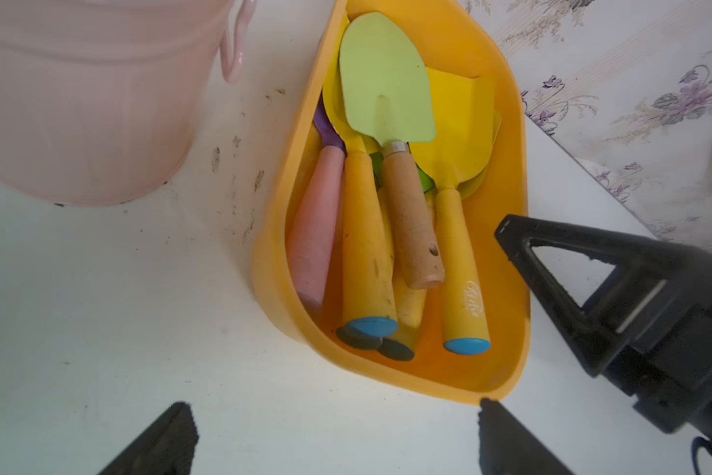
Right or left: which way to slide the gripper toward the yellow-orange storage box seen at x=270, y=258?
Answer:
left
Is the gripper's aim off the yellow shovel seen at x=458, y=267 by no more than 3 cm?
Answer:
no
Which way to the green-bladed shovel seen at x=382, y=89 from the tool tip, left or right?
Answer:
right
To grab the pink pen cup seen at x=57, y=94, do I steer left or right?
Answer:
left
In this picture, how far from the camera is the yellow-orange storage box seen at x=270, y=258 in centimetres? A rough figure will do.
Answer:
12
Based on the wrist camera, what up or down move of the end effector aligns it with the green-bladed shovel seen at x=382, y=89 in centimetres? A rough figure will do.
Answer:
up by 7
